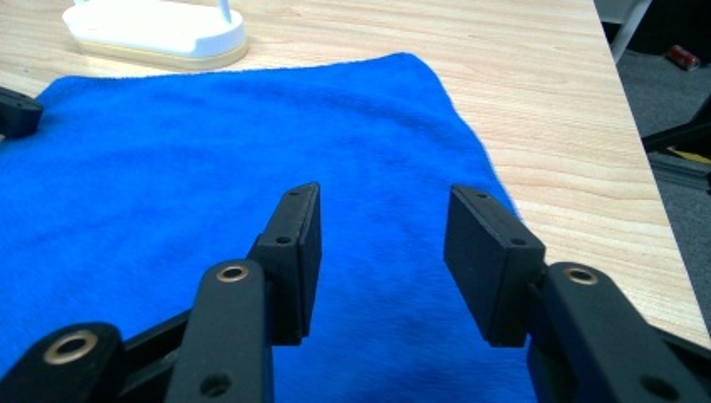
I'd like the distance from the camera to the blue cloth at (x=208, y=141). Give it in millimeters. 228 millimeters
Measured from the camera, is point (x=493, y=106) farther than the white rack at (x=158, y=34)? No
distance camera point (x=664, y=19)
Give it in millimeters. 1590 millimeters
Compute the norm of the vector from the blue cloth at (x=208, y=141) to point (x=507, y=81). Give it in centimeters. 22.4 centimeters
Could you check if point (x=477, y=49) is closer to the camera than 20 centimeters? No
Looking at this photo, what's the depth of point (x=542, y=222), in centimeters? 18.6 centimeters
